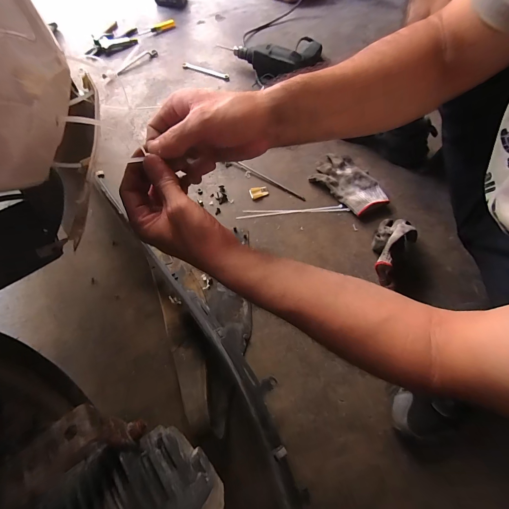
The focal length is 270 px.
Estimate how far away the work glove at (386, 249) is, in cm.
52.7
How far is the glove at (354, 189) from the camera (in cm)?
62.2
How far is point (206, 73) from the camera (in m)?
0.804
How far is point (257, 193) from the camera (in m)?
0.628
